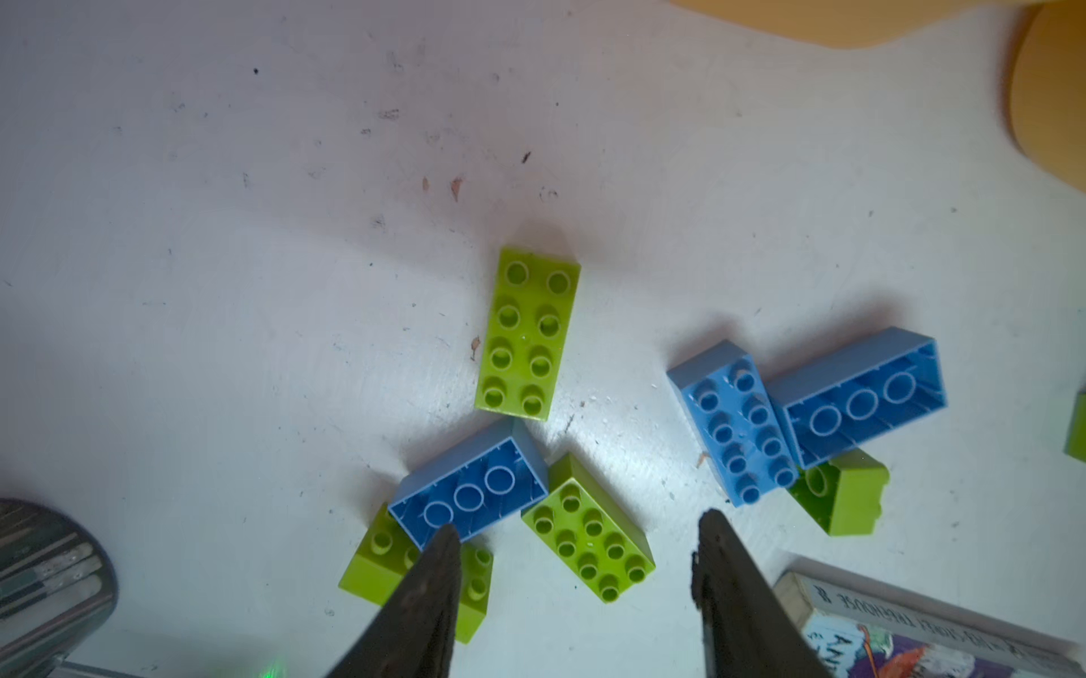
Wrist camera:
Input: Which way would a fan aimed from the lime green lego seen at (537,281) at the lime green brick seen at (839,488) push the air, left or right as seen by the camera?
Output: right
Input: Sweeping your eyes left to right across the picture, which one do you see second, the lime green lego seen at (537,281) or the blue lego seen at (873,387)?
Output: the blue lego
